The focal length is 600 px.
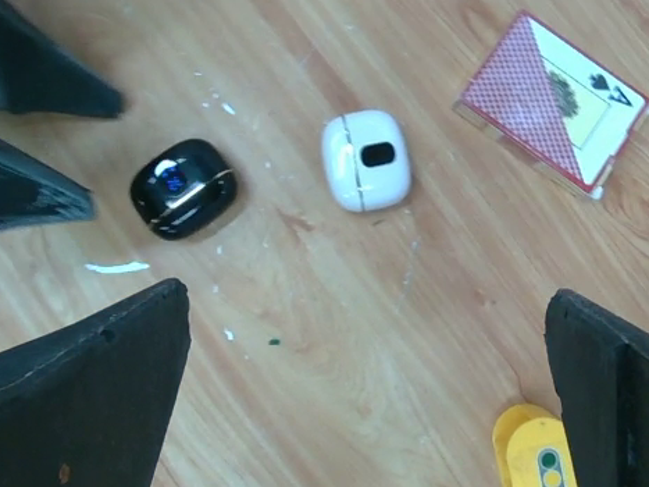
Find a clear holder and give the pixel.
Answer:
(552, 100)

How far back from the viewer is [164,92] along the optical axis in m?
0.342

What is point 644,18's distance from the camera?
1.086 feet

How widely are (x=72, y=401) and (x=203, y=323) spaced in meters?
0.240

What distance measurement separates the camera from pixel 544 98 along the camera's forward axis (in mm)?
312

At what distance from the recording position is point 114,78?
0.344 metres

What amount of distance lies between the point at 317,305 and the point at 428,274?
64mm

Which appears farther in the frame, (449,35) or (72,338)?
(449,35)

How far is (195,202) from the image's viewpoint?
1.033 feet

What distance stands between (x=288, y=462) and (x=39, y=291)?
0.538 ft

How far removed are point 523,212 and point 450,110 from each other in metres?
0.071

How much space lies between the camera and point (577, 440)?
0.118m

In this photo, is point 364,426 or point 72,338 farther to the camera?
point 364,426

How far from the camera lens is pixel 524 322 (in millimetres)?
330

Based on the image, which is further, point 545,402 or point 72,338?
point 545,402

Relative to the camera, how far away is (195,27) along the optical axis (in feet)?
1.123

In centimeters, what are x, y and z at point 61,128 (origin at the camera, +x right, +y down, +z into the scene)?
(-14.4, -6.4, 34.4)

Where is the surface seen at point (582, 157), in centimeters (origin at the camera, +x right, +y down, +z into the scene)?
(14.1, -4.6, 31.0)
